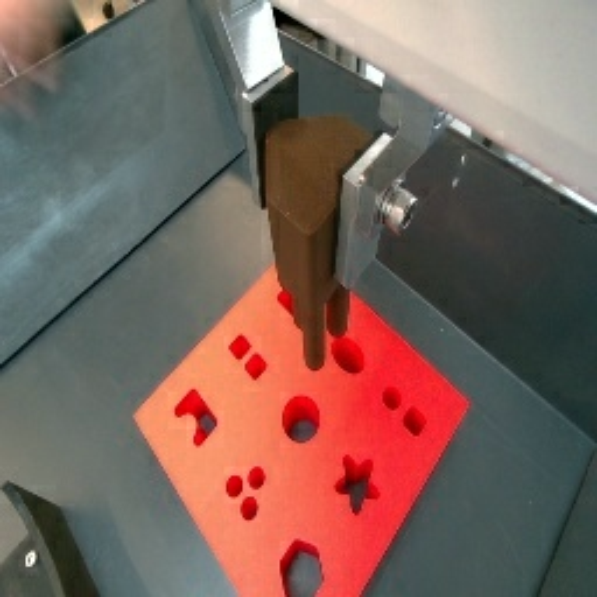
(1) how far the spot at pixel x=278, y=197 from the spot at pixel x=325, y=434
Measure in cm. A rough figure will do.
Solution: 24
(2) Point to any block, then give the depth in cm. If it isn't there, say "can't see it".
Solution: x=222, y=432, 34 centimetres
